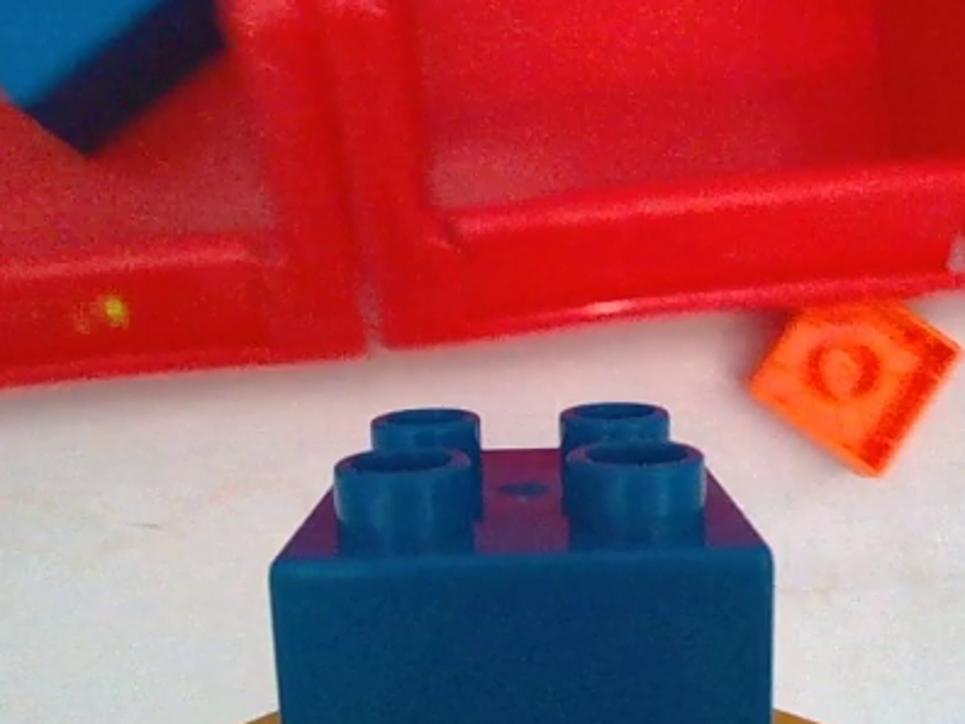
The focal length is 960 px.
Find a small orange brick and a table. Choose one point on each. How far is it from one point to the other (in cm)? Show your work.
Small orange brick: pixel (856, 383), depth: about 19.2 cm
Table: pixel (32, 544), depth: about 19.1 cm
Offset across the image: about 16.9 cm
Depth offset = 19.2 - 19.1 = 0.1 cm
Total distance = sqrt(offset across the image^2 + depth offset^2) = sqrt(16.9^2 + 0.1^2) = 16.9 cm
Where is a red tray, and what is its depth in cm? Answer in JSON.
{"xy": [666, 215], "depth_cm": 15.7}
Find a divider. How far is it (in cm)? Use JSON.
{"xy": [349, 108], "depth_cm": 13.1}
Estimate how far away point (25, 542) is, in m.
0.191
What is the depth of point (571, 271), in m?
0.162
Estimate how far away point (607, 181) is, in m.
0.197
